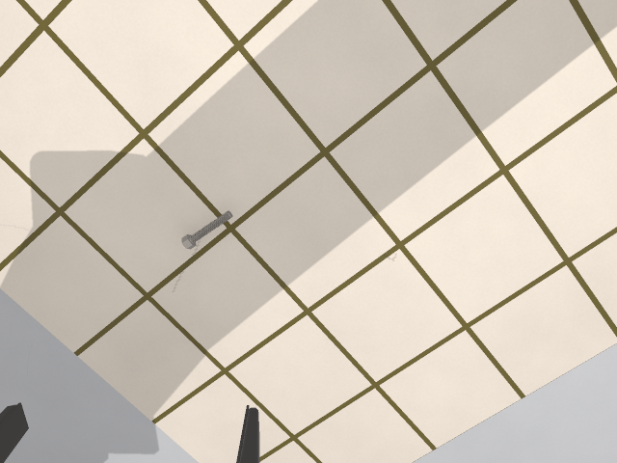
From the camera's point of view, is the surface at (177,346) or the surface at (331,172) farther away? the surface at (177,346)
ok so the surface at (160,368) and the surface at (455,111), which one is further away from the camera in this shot the surface at (160,368)
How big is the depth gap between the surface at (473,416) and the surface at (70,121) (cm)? 3.9 cm
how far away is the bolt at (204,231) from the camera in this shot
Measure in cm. 17.1 cm
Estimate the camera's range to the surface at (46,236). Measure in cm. 17.7 cm
